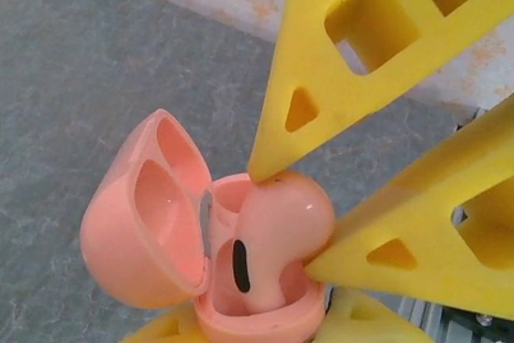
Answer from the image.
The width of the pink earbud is 12 mm.
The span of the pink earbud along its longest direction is 20 mm.
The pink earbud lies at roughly 74 mm from the camera.
